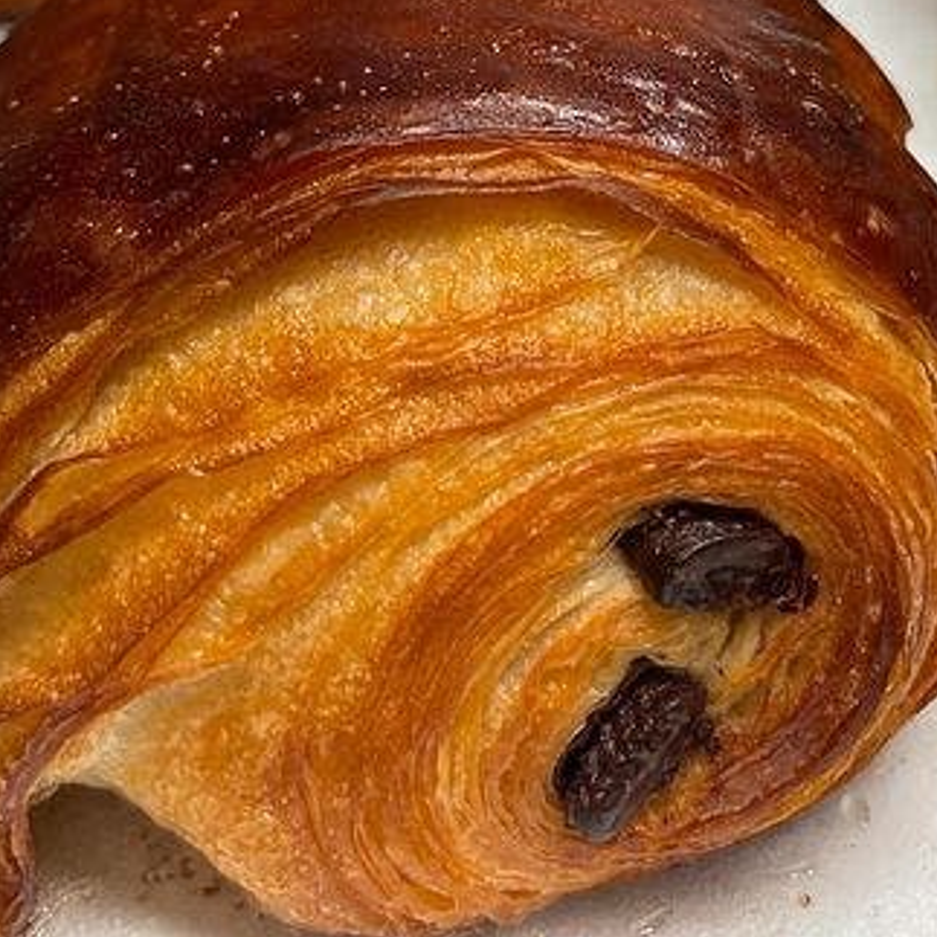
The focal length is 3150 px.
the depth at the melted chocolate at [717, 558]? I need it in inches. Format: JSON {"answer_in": 8.3}
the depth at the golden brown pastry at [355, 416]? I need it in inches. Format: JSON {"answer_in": 8.2}
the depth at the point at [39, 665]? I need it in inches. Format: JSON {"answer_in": 8.3}
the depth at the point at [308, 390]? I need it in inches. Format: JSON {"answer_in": 8.2}
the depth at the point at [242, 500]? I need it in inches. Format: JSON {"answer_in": 8.2}
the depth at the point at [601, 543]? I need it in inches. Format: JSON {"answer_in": 8.3}
